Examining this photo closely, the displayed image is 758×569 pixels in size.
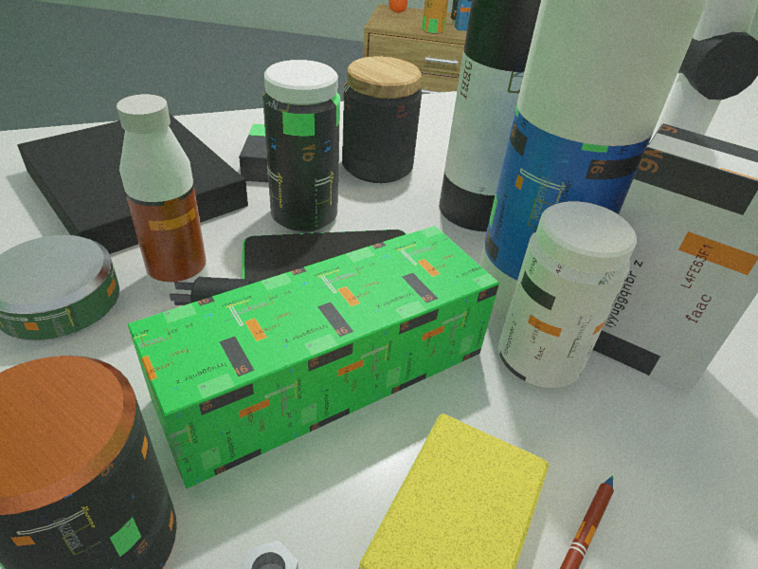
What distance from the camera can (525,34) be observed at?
41.7 cm

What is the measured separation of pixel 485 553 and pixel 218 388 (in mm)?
157

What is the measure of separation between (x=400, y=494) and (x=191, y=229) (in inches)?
9.44

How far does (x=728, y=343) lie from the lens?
44.2cm

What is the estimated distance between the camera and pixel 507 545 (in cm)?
28.4

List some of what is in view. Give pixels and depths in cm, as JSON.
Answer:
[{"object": "box", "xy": [309, 347], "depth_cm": 31.6}]

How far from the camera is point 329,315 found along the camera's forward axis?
13.25 inches

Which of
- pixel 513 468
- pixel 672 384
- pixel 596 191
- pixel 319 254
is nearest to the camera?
pixel 513 468

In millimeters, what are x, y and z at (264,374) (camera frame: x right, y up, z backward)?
(-60, -47, -300)

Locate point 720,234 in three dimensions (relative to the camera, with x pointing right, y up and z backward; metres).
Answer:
(0.198, 0.029, -0.329)

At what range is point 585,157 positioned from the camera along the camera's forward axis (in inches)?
13.61

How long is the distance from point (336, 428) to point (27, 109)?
2683 millimetres

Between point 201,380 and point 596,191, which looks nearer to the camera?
point 201,380

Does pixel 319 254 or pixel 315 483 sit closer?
pixel 315 483

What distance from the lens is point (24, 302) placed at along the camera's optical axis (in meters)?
0.38

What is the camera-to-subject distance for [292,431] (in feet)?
1.13

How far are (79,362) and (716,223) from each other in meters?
0.34

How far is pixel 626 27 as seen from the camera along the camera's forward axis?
0.972 ft
